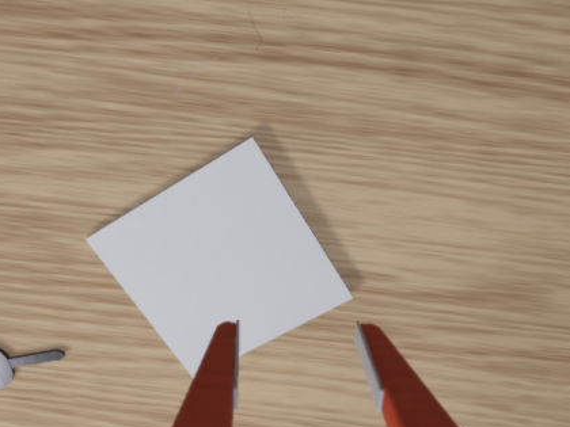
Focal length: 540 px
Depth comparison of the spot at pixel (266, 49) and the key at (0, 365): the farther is the key at (0, 365).
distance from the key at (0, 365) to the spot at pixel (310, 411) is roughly 15.3 cm
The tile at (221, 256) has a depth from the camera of 23.4 cm.
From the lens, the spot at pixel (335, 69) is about 21.4 cm away.
